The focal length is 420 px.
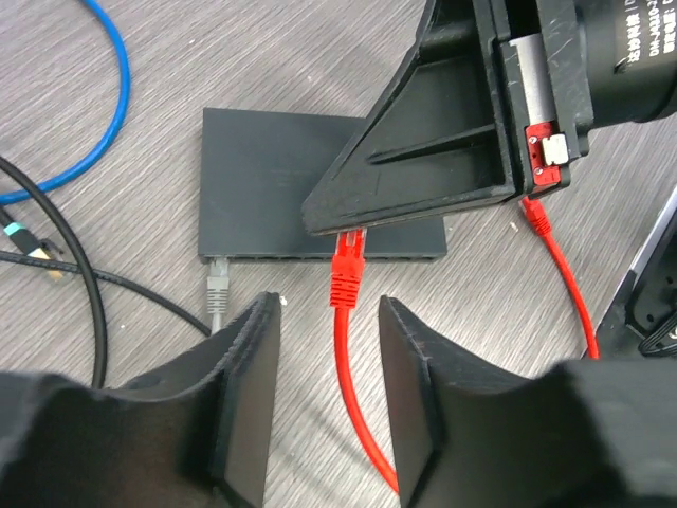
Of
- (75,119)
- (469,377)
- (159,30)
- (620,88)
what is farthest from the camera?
(159,30)

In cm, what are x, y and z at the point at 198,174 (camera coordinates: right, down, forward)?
(-9.5, -5.5, 27.9)

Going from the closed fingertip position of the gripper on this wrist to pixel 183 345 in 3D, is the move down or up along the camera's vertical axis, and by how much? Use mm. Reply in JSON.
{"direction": "down", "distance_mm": 35}

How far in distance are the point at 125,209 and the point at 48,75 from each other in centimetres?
11.0

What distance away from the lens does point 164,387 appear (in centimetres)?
6.7

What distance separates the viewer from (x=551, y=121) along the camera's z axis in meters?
0.134

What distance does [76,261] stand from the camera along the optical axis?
234 millimetres

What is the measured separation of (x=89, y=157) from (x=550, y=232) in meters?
0.331

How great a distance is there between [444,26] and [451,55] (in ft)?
0.035

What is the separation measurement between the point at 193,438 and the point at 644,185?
0.428m

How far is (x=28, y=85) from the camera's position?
272mm

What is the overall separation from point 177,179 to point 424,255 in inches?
6.75

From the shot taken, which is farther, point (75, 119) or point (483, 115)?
point (75, 119)

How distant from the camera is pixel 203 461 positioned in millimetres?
62

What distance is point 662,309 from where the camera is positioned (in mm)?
318

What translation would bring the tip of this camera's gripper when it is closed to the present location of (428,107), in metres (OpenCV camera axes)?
(0.037, -0.075, 0.008)

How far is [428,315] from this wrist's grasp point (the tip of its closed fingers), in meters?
0.152

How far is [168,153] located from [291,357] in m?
0.158

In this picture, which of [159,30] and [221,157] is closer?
[221,157]

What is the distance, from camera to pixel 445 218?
309 mm

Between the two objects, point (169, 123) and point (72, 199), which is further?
point (169, 123)

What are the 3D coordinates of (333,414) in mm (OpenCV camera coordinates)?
(-4, 97, 255)

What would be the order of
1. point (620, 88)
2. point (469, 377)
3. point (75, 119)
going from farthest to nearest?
1. point (75, 119)
2. point (620, 88)
3. point (469, 377)

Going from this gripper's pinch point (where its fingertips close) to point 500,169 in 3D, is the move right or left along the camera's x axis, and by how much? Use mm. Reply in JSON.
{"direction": "right", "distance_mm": 59}

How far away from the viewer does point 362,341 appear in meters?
0.271

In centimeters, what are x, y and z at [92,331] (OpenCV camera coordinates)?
(-14.4, 4.4, 24.0)

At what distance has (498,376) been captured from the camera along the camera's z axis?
76 mm
